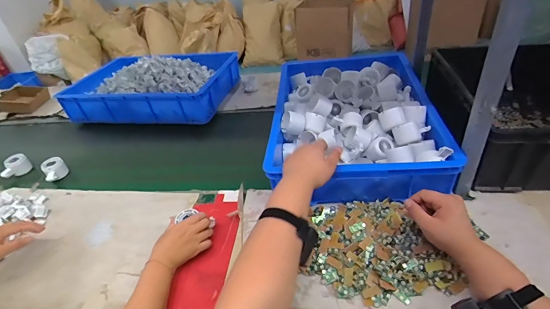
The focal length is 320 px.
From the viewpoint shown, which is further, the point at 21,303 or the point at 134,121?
the point at 134,121

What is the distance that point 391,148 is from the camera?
767mm

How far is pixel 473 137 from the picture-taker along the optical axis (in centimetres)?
62.8

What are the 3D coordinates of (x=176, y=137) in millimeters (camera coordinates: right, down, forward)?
(-352, -60, 1136)

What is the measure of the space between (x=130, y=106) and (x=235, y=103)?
0.378 m

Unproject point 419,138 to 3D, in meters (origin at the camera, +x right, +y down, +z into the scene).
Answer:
(0.343, -0.039, 0.759)

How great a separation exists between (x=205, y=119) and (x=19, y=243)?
0.625m

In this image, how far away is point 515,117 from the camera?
2.923 ft

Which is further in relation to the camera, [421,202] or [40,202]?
[40,202]

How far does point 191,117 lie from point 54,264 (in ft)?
1.934

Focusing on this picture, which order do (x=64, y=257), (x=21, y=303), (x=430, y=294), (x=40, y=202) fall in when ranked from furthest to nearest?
(x=40, y=202), (x=64, y=257), (x=21, y=303), (x=430, y=294)

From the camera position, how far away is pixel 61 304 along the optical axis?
0.631 m

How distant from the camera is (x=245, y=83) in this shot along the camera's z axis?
4.348 ft

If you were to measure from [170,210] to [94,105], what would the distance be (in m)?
0.636

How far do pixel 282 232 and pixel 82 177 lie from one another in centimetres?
81.4

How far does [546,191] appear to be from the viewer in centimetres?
69.2

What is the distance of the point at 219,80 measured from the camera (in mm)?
1198

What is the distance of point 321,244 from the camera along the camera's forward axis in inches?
24.66

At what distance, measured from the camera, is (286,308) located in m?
0.413

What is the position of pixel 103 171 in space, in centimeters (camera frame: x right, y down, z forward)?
(-55.6, 5.5, 102.9)

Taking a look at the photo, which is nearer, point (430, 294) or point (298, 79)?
point (430, 294)

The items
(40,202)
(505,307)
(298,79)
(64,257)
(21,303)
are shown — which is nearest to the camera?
(505,307)

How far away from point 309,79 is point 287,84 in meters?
0.089
